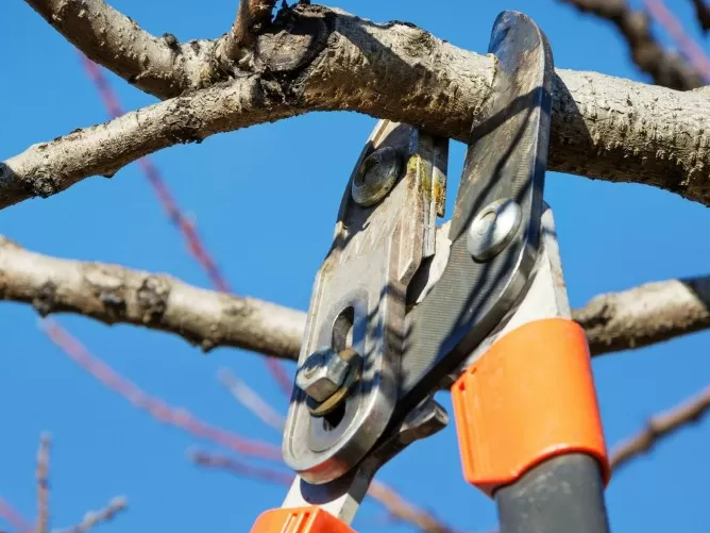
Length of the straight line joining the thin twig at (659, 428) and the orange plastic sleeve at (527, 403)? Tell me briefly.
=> About 15.5 in.
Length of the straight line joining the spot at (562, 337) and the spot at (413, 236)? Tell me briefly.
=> About 2.2 in.
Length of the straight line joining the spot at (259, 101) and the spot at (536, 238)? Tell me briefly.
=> About 3.1 in.
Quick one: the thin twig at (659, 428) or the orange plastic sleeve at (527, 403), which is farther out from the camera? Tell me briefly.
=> The more distant is the thin twig.
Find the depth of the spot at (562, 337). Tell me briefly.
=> It's 18.7 in away.
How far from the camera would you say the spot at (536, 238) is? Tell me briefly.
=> Estimated at 19.2 in.
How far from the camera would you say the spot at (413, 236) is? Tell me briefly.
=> The depth is 20.2 in.
